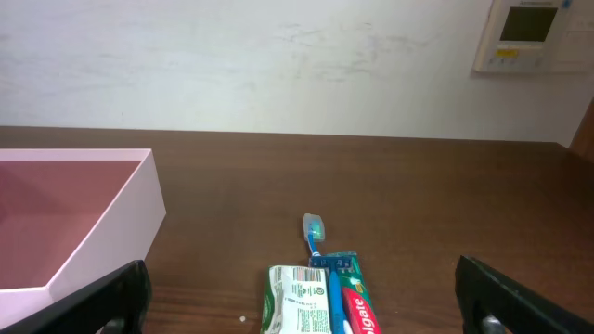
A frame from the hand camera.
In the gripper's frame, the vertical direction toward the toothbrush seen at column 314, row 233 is down.
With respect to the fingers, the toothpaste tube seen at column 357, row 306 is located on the right.
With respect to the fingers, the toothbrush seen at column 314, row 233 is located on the right.
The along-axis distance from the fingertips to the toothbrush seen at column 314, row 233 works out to 21 cm.
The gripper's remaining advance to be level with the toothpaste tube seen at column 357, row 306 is 11 cm.
